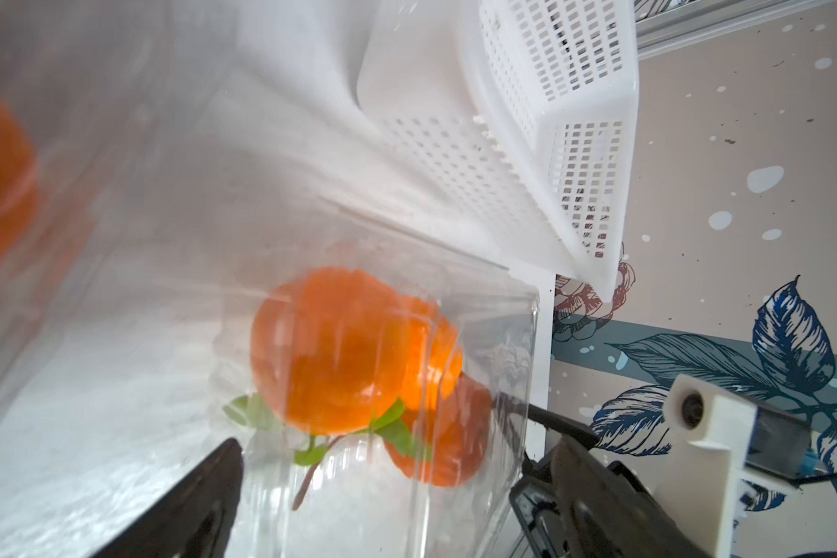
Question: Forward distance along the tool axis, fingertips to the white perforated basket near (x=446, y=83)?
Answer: 90 mm more.

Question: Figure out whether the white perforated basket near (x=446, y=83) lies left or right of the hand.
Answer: Right, that's it.

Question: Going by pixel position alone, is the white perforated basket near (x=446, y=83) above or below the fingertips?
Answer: The white perforated basket near (x=446, y=83) appears above the fingertips in the image.

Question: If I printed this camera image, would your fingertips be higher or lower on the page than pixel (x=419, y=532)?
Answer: In the camera image, the fingertips appear higher than pixel (x=419, y=532).

